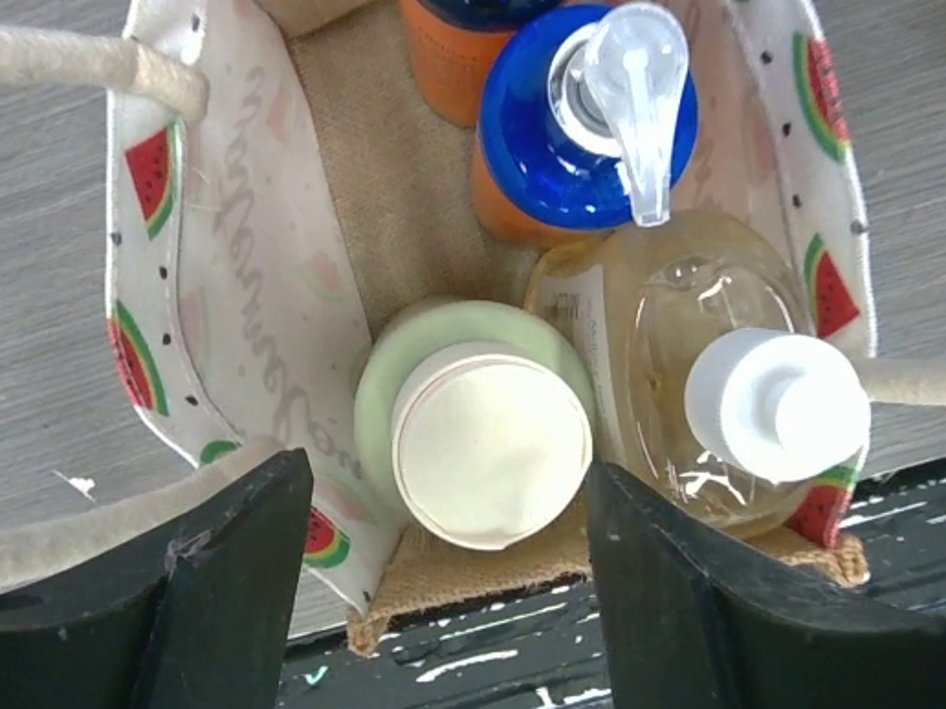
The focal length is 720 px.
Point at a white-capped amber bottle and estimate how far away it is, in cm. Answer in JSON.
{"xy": [778, 403], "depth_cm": 13.6}
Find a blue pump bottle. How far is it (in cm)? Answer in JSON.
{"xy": [585, 114], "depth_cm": 14.9}
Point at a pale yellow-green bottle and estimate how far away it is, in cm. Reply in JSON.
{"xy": [490, 447], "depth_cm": 17.0}
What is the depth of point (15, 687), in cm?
5.2
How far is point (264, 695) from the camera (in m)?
0.12
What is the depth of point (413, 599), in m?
0.18
